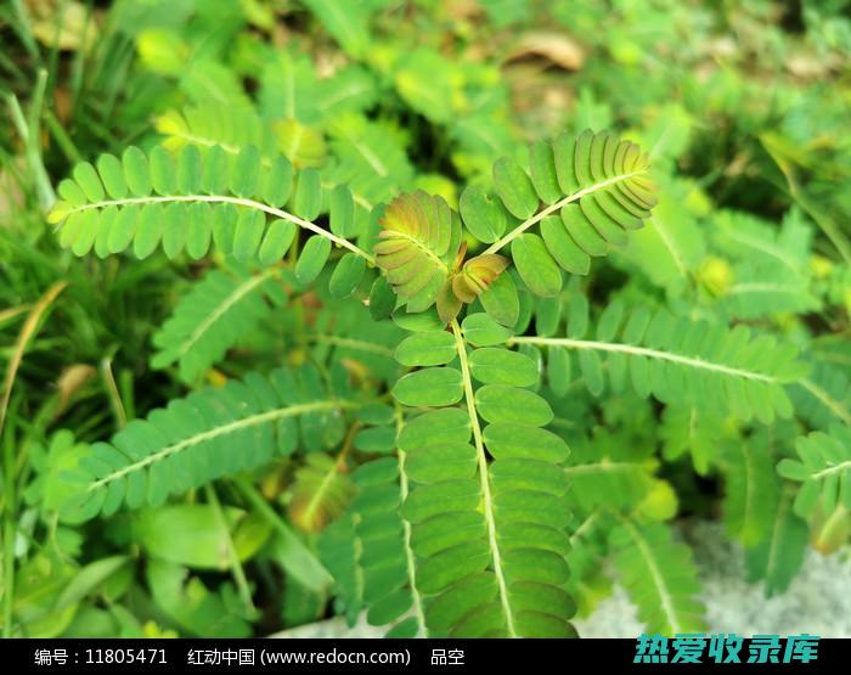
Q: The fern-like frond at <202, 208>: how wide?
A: 1.9 cm
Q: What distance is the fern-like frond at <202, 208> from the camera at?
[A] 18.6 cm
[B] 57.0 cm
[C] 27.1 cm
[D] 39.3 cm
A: A
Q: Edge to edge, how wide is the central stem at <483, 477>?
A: 0.1 cm
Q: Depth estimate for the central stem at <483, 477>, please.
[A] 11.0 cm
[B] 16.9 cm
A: B
